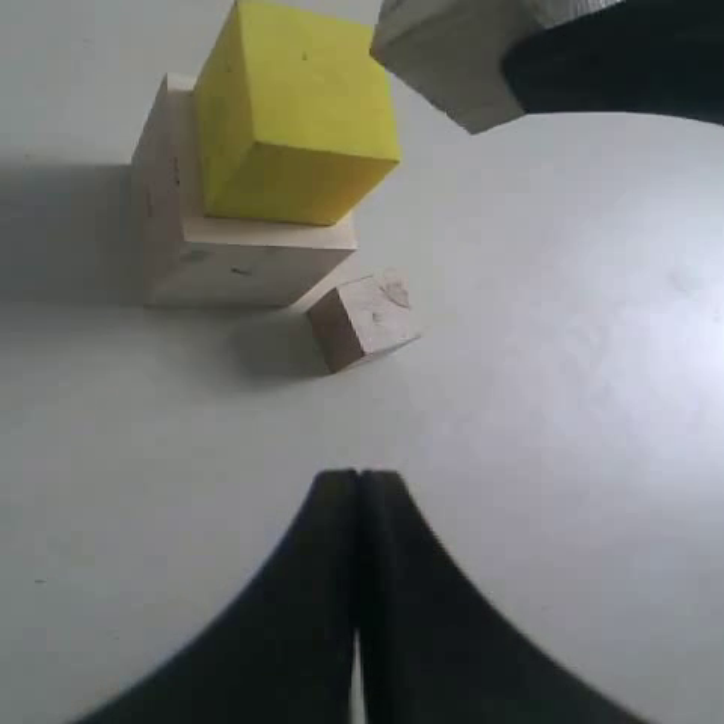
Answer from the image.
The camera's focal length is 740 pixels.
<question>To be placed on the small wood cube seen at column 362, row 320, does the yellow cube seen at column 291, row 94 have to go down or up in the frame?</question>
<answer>down</answer>
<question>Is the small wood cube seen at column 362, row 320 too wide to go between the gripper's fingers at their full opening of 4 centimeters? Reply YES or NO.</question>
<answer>YES</answer>
